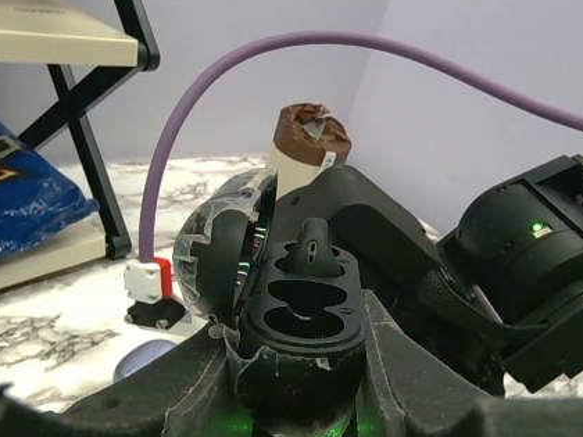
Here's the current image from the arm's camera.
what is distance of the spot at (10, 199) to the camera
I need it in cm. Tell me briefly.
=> I'd say 48.5 centimeters.
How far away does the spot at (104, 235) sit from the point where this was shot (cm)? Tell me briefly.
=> It's roughly 59.9 centimeters from the lens.
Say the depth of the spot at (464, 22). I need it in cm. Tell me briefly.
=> 85.1 centimeters from the camera.
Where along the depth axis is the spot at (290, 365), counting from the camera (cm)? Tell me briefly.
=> 8.9 centimeters.
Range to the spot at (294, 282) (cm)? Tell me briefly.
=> Its depth is about 11.1 centimeters.
